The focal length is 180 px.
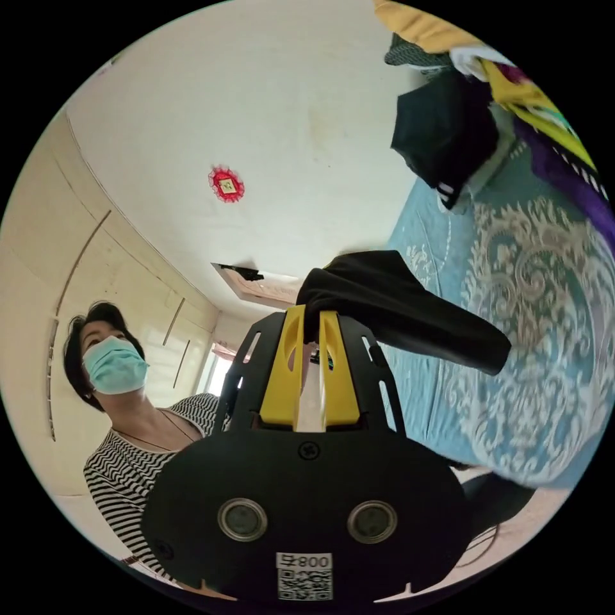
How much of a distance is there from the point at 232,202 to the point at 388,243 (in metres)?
1.281

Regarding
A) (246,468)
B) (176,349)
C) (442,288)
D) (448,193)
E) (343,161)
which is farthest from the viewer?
(176,349)

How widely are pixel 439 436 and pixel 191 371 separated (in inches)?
206.42

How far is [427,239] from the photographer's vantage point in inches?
24.27

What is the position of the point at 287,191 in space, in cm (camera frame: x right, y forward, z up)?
(-15.7, 106.6, 84.0)

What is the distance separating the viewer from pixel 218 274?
267.3 centimetres

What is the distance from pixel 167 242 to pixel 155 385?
9.998 feet

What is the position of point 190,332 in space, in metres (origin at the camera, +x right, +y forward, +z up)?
(-2.910, 3.805, -0.441)

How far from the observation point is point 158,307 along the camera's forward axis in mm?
2689

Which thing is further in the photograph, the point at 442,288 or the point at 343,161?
the point at 343,161

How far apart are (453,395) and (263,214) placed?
1.593 metres

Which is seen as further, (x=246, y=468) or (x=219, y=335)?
(x=219, y=335)

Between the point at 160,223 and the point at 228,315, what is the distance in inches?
135.08

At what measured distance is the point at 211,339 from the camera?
4.611 meters

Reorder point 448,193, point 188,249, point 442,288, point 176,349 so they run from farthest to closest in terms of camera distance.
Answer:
point 176,349 > point 188,249 > point 442,288 > point 448,193

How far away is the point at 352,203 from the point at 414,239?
1.699ft

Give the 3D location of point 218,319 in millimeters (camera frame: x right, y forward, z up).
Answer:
(-2645, 4767, -155)

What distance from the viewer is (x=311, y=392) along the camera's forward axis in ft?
13.495

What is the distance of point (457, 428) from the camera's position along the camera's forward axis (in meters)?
0.265

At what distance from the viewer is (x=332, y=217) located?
3.959 feet

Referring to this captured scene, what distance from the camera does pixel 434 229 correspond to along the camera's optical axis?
563mm

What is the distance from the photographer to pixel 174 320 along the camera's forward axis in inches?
125.93

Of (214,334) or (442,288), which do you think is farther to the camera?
(214,334)
